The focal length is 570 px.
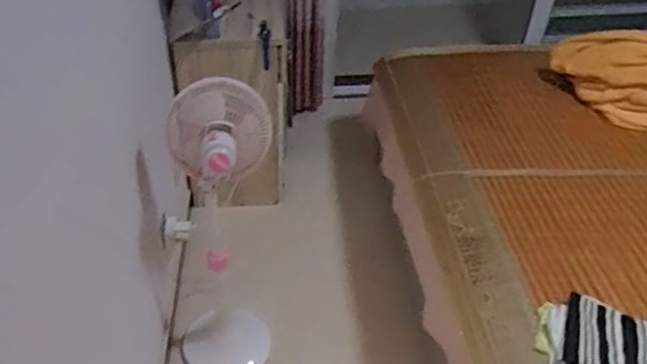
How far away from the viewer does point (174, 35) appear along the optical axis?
81.09 inches

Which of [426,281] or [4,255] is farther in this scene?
[426,281]

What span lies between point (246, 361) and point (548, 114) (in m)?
1.339

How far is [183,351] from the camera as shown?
188.9cm

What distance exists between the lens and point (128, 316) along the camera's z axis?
1400 mm

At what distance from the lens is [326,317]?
1737 mm

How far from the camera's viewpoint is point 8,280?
99.8 centimetres

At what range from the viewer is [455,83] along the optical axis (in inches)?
88.61

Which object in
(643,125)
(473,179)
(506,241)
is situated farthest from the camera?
(643,125)

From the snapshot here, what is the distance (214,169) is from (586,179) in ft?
3.860

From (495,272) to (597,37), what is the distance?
1.192 meters

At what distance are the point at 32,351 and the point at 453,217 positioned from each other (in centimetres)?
111.9

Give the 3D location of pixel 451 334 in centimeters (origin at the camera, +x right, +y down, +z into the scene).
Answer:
(29.7, 36.5, 140.4)

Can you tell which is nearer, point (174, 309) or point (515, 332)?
point (515, 332)

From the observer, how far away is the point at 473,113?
2.195m

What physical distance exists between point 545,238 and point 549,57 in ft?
2.903

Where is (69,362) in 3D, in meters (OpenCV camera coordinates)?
(-0.598, 0.426, 1.232)

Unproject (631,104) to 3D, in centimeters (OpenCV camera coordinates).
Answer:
(93.9, -23.2, 201.2)

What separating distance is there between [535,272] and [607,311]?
186 millimetres

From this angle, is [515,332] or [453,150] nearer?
[515,332]

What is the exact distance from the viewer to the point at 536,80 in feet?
7.324

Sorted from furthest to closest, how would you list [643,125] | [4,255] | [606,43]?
[606,43] → [643,125] → [4,255]

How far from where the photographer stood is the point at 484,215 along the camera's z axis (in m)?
1.662
